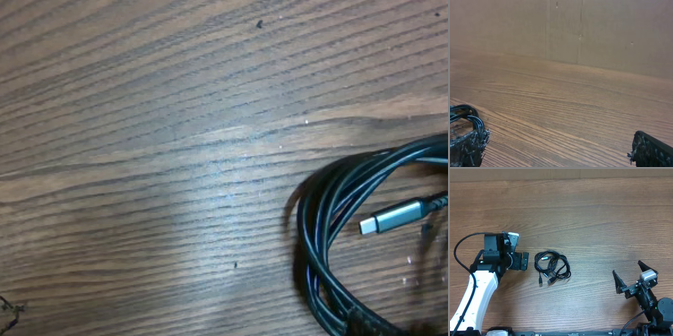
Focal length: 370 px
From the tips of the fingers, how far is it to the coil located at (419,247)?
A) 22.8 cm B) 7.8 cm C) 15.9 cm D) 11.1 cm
C
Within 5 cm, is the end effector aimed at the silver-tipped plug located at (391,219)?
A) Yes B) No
B
